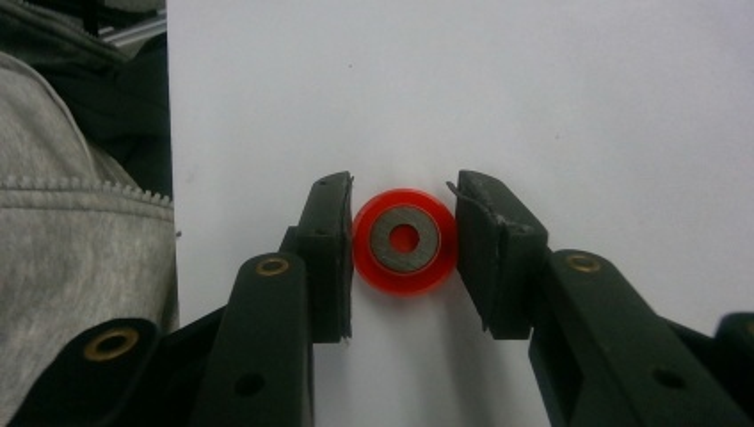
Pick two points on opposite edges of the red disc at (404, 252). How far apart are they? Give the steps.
True size ≈ 2.6 cm
Opposite edges: (404, 189), (404, 296)
Apparent size = 296 - 189 = 107 px
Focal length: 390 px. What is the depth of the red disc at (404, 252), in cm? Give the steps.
Depth = focal length × true size / apparent size = 390 × 2.6 / 107 = 9.5 cm
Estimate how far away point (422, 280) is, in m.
0.093
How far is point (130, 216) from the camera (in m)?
0.147
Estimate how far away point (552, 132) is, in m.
0.118
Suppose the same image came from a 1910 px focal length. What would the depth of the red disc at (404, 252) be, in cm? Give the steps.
Depth = focal length × true size / apparent size = 1910 × 2.6 / 107 = 46.4 cm
